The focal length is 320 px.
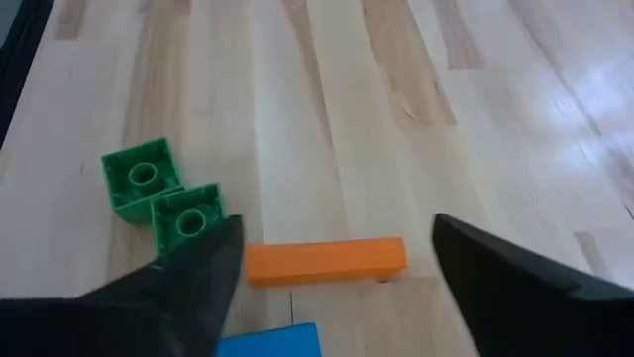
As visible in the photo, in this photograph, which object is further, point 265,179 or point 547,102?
point 547,102

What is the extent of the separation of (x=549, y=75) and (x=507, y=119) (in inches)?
2.59

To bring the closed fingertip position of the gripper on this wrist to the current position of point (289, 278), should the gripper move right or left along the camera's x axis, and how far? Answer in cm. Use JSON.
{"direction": "left", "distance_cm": 2.2}

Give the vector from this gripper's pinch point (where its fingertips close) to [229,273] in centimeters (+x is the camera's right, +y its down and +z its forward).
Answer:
(-3.5, 0.9, -1.9)

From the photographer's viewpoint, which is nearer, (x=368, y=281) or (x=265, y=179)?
(x=368, y=281)

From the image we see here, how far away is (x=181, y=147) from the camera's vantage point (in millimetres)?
189

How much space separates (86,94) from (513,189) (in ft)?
0.889

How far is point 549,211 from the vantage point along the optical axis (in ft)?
0.627

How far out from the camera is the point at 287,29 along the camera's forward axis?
0.244 metres

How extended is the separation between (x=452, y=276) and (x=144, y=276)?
82 mm

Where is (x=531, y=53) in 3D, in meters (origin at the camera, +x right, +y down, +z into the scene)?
(0.174, -0.099, 0.257)

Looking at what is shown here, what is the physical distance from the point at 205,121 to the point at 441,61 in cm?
17.7

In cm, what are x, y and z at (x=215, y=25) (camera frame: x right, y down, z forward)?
(-7.4, -11.3, 24.0)

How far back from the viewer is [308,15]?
0.254 m

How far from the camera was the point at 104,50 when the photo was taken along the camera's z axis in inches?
8.60

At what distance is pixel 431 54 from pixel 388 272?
175 millimetres

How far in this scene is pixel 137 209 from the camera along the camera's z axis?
6.00 inches

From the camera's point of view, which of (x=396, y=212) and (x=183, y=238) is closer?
(x=183, y=238)

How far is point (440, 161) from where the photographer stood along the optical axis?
0.201m

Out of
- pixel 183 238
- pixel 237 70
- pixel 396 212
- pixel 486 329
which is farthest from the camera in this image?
pixel 237 70

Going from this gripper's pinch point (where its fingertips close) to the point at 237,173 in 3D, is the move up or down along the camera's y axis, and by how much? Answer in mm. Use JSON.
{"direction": "up", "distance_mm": 20}

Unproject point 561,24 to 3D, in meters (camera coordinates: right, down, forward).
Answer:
(0.214, -0.132, 0.278)

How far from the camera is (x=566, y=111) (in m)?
0.230

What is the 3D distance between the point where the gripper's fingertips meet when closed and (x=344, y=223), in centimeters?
6.8

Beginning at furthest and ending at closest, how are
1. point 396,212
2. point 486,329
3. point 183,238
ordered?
point 396,212
point 183,238
point 486,329

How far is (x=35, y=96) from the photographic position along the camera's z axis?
7.72 inches

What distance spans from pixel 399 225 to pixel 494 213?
2.32 inches
